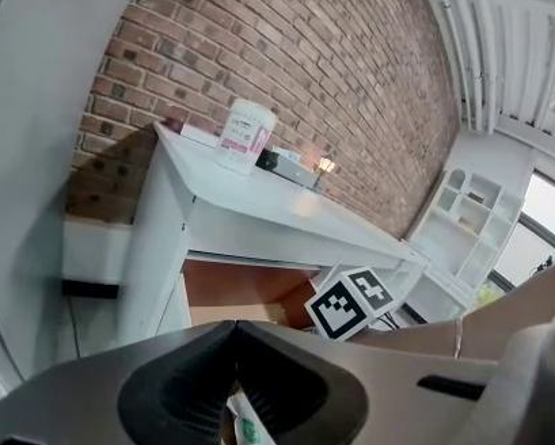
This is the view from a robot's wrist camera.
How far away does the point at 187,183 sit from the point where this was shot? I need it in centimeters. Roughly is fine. Its depth is about 13 cm.
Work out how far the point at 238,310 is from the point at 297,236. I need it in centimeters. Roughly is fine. Roughly 21 cm in a straight line.
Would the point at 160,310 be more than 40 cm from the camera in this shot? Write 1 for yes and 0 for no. 0
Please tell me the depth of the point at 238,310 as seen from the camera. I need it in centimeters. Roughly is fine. Approximately 38 cm.
